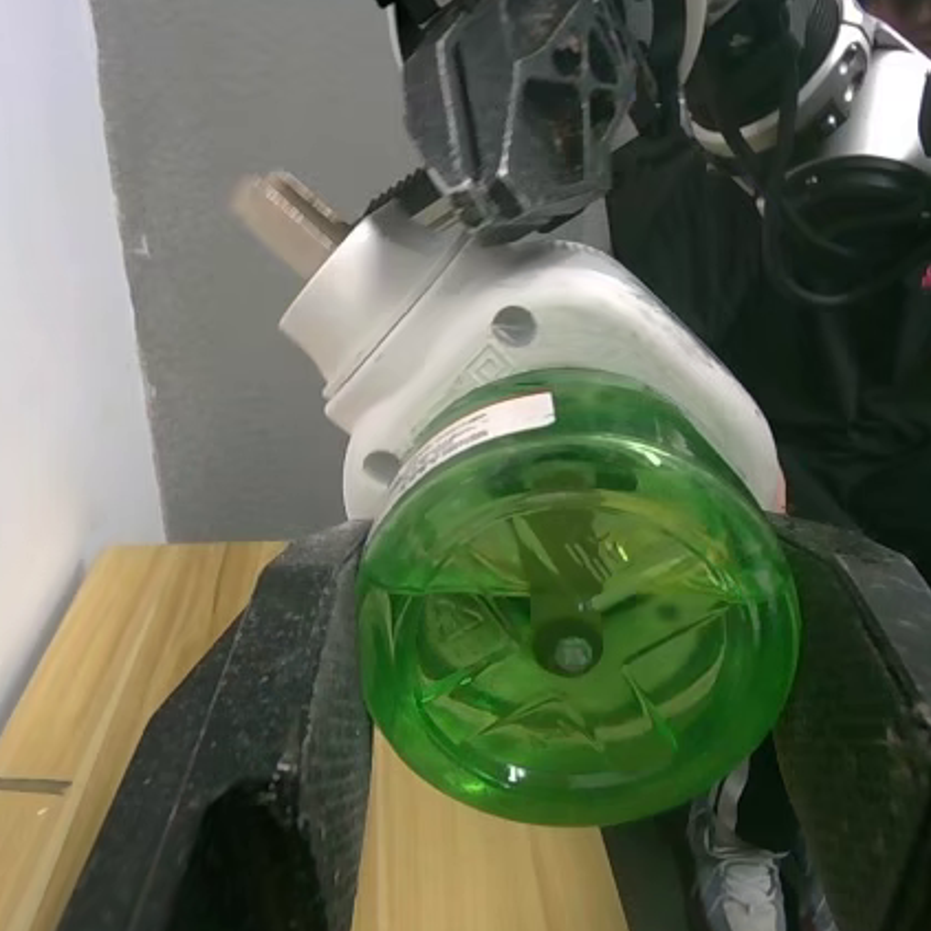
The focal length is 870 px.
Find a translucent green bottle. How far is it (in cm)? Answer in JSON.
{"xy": [579, 608], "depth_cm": 8.4}
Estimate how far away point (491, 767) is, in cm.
8.8
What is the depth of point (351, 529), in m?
0.096
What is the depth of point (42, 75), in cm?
54.5
